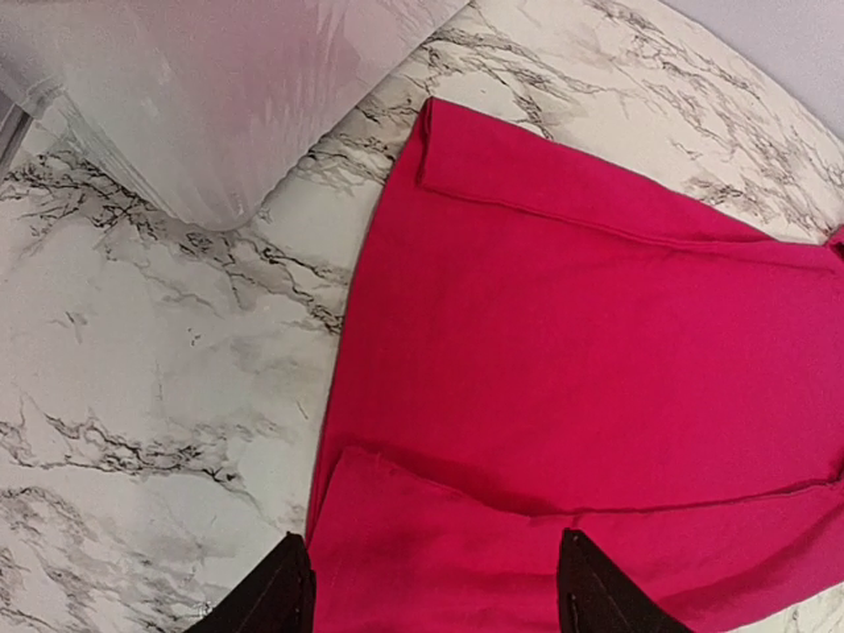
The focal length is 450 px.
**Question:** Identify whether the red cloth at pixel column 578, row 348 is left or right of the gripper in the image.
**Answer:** right

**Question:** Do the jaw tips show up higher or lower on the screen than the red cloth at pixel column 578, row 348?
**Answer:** lower

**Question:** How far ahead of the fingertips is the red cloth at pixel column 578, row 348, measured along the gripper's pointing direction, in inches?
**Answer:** 5.3

